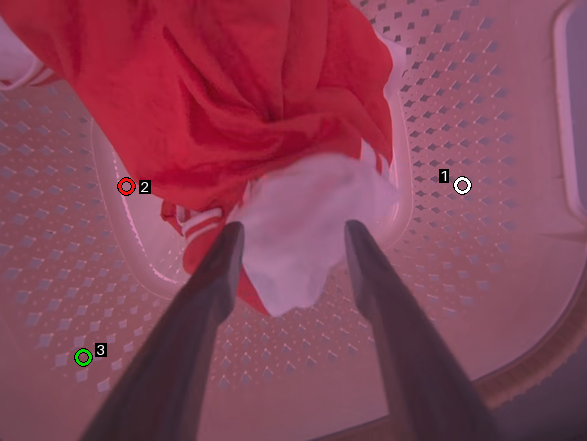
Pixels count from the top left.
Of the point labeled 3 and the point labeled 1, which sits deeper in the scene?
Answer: The point labeled 1, by depth.
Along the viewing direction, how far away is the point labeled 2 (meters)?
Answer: Around 0.243 metres.
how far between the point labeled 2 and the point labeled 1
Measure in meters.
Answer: ~0.262 metres
